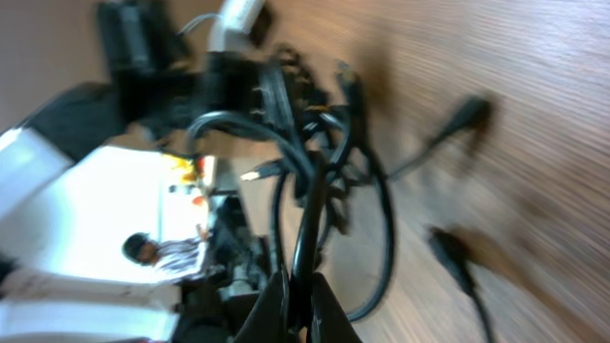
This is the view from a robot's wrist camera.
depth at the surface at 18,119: 78.4cm
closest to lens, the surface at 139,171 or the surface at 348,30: the surface at 348,30
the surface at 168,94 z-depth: 31.0cm
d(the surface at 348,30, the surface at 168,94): 19.7cm
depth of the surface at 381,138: 28.9cm
